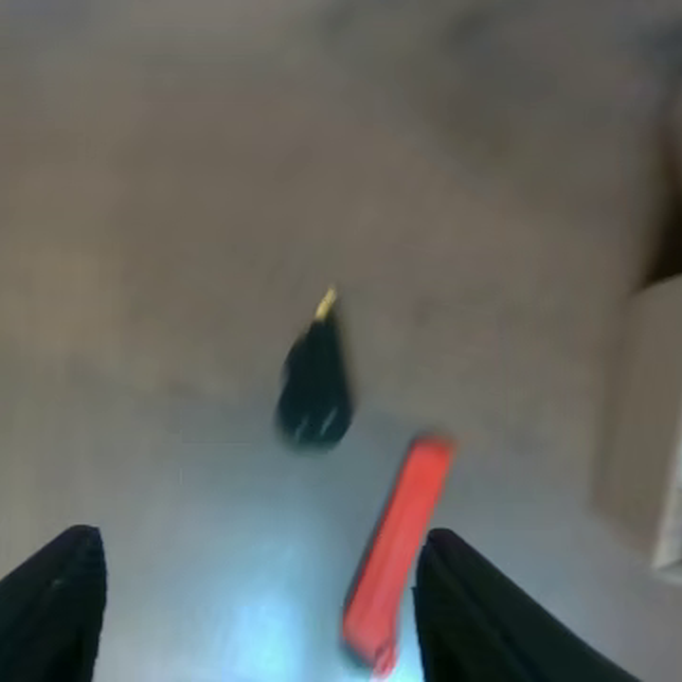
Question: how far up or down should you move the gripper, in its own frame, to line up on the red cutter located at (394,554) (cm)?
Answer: 20.9cm down

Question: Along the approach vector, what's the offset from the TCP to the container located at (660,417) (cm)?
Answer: About 18.6cm

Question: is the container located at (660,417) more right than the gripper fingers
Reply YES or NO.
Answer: YES

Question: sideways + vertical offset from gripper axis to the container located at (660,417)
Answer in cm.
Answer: 20.1cm right, 9.5cm down

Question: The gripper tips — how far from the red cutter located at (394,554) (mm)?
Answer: About 307mm

